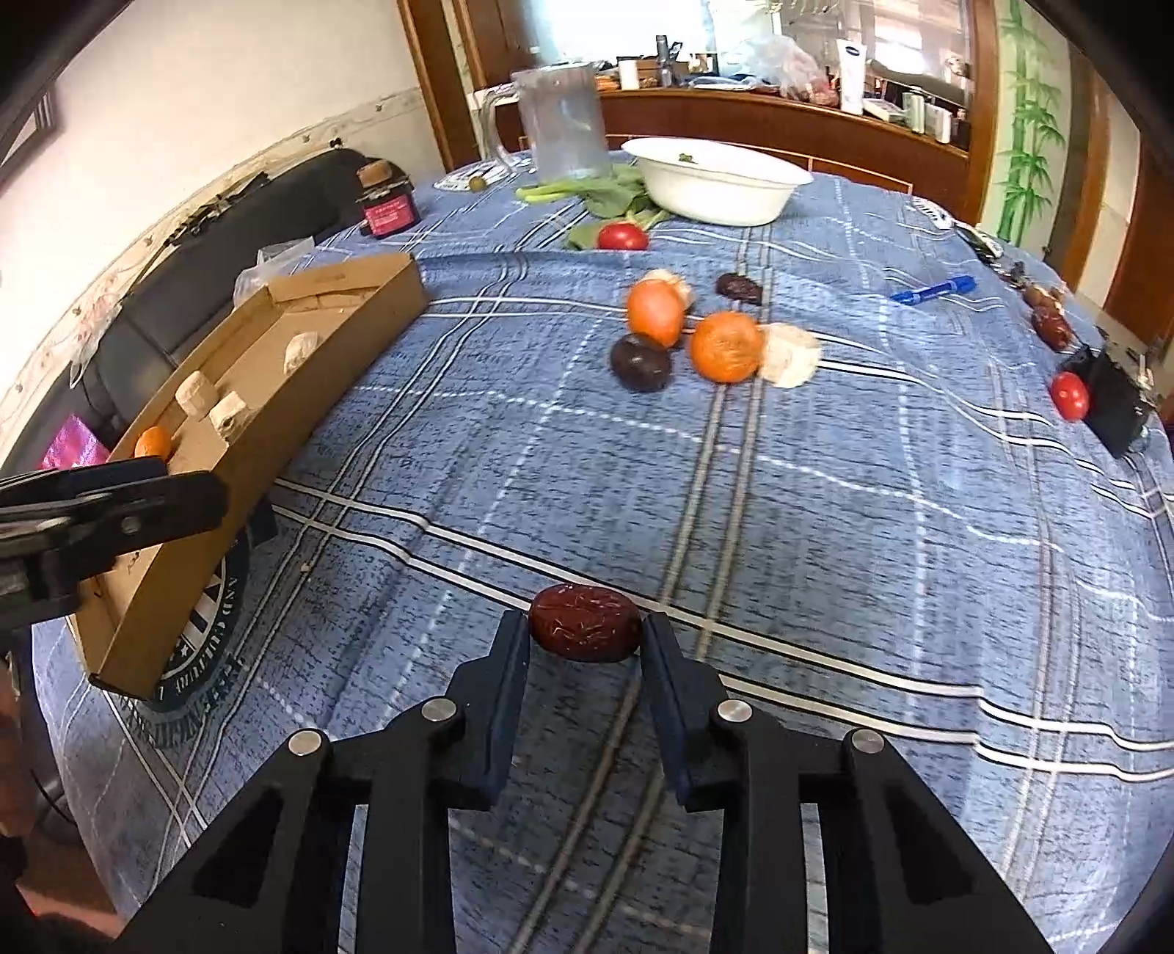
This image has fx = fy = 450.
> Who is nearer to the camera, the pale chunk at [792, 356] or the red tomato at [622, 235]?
pale chunk
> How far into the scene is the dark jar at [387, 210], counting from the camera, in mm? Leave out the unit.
374
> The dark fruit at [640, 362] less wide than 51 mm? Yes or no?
Yes
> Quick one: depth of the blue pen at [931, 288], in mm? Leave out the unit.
216
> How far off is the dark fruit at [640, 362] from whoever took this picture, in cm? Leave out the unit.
17.9
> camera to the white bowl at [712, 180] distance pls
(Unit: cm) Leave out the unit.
24.3
